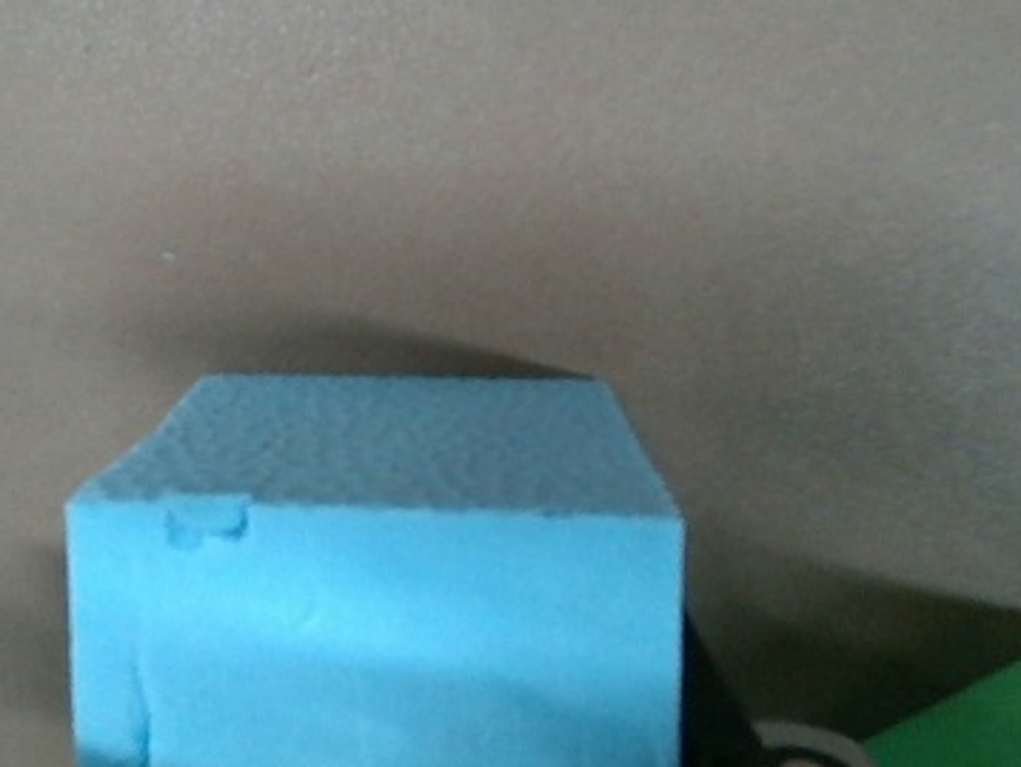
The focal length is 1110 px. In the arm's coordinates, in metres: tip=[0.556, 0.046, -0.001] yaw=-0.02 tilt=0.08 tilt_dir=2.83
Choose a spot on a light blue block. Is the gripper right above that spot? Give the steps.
Light blue block: at (375, 605)
Where the gripper would land: (293, 664)
Error right in the image ≈ 0.016 m
Error up in the image ≈ 0.032 m
Image right, in the arm's axes = (cos(yaw), sin(yaw)) = (cos(-0.02), sin(-0.02)) = (1.000, -0.020)
Image up, in the arm's axes = (-sin(yaw), cos(yaw)) = (0.020, 1.000)
Move = error right * image right + error up * image up = 0.016 * (1.000, -0.020) + 0.032 * (0.020, 1.000) = (0.017, 0.032) m
New position = tip + move = (0.556, 0.046) + (0.017, 0.032) = (0.573, 0.078) m
Distance to move = sqrt(0.017^2 + 0.032^2) = 0.036 m
Lined up (within 0.02 m)? 0.036 >= 0.02, so no
